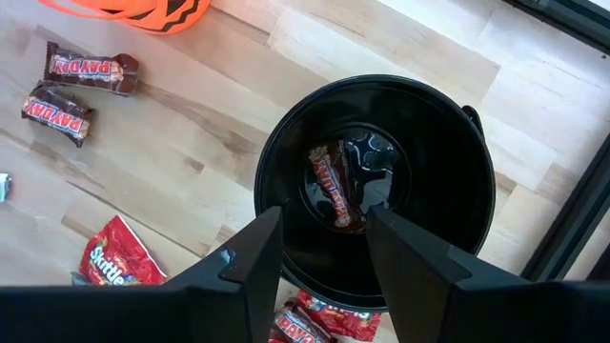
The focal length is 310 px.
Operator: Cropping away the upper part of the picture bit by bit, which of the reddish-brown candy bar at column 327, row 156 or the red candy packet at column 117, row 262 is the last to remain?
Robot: The red candy packet
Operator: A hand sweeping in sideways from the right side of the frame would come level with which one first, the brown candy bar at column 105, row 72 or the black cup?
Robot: The black cup
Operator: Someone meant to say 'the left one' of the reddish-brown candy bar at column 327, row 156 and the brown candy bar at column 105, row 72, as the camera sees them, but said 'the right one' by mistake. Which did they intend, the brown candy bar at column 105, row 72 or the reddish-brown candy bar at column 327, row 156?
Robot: The brown candy bar
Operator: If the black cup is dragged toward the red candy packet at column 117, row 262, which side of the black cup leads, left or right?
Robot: Left
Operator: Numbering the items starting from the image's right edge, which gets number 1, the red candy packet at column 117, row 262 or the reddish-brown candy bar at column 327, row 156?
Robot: The reddish-brown candy bar
